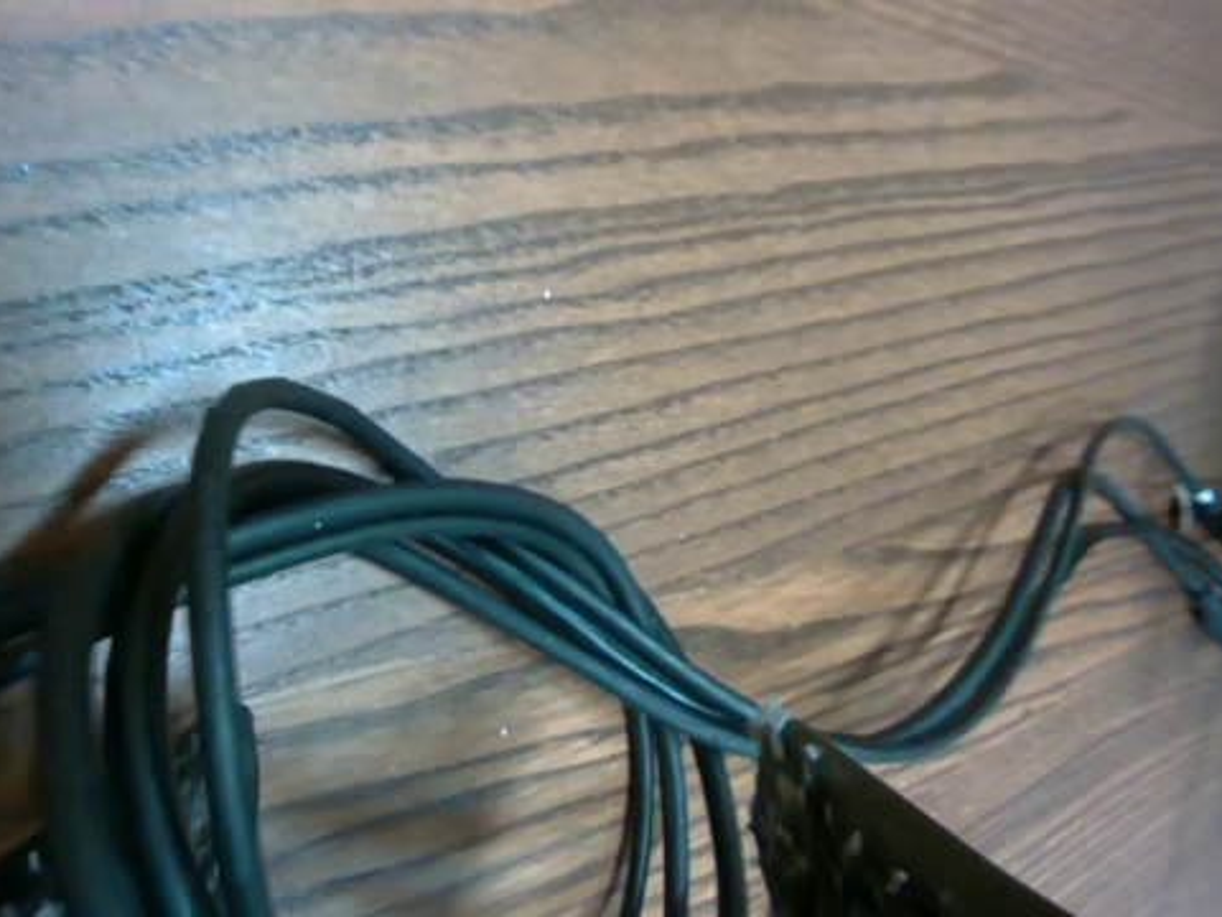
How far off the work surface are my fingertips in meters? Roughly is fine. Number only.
0.03

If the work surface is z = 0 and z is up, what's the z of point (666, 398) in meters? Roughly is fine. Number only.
0.00

